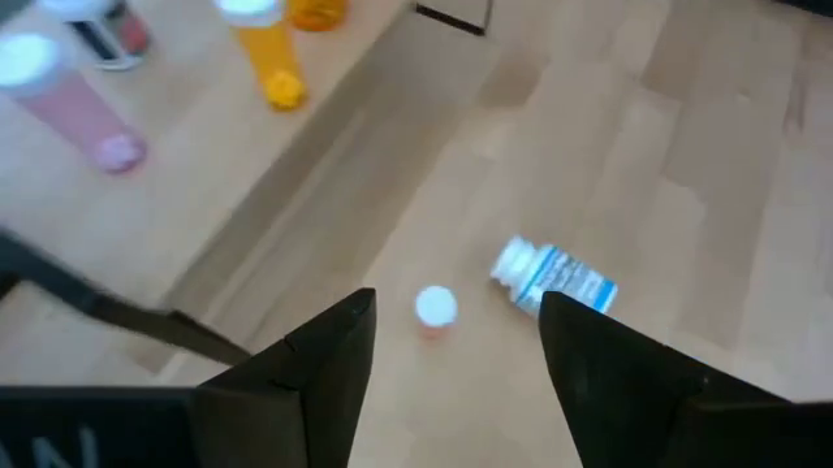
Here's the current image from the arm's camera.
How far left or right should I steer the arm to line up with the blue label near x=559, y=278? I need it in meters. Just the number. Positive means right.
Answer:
0.089
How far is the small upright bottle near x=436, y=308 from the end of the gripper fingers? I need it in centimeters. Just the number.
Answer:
16.4
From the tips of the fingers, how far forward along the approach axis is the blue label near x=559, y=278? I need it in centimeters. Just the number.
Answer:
17.9
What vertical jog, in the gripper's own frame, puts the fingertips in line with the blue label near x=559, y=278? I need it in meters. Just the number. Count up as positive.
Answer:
-0.076
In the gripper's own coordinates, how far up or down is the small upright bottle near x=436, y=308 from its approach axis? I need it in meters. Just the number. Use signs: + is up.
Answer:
-0.080
